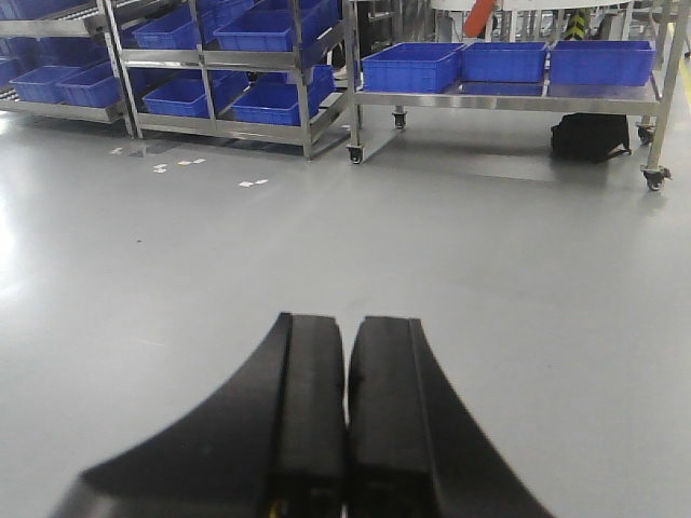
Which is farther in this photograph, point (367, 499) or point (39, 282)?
point (39, 282)

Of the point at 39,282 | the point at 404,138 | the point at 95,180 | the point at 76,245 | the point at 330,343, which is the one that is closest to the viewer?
the point at 330,343

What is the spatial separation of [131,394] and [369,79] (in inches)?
73.89

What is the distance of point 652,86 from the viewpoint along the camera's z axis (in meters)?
2.40

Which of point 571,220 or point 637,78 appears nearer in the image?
point 571,220

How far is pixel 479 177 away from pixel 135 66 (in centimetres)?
209.3

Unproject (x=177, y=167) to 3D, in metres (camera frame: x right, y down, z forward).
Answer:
(-0.843, -0.366, 2.908)

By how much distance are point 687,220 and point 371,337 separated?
7.597 ft

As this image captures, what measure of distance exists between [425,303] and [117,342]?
0.92 m

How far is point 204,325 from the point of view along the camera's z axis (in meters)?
1.61

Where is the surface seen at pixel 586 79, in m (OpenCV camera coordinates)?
(1.193, -0.732, 2.520)

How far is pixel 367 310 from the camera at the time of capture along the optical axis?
1.62m

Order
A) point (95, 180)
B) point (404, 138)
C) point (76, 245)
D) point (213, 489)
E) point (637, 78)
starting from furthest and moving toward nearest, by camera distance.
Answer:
1. point (404, 138)
2. point (95, 180)
3. point (637, 78)
4. point (76, 245)
5. point (213, 489)

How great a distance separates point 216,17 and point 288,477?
3.51 meters

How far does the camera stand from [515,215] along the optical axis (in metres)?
2.14

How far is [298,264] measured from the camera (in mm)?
1893

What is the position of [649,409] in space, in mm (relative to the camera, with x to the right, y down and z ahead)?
(722, 398, 1222)

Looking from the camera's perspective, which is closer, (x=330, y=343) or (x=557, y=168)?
(x=330, y=343)

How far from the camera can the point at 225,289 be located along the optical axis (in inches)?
69.88

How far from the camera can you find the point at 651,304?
1569mm

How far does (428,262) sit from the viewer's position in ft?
6.09

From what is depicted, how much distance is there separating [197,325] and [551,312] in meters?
1.05

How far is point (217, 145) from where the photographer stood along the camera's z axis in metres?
3.21
